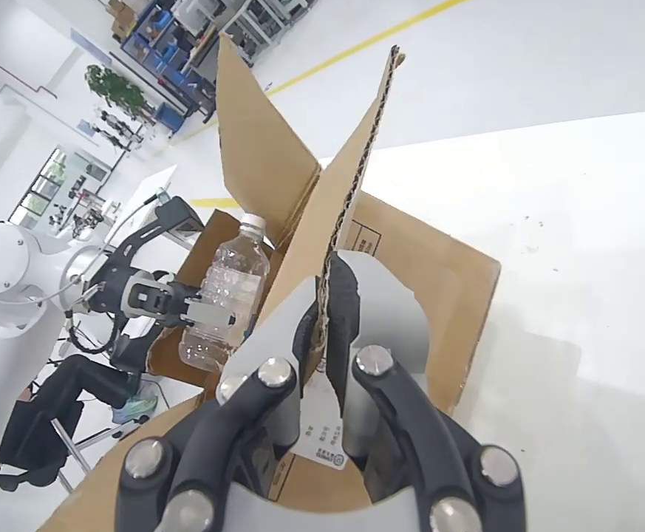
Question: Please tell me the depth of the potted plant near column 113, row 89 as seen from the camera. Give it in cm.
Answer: 551.4 centimeters

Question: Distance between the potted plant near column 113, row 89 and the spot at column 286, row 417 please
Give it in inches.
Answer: 271.8 inches

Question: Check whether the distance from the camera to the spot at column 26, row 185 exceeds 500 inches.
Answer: no

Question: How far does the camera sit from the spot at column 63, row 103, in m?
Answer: 5.647 meters

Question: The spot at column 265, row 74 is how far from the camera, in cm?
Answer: 436.4 centimeters

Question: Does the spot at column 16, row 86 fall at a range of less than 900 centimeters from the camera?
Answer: yes

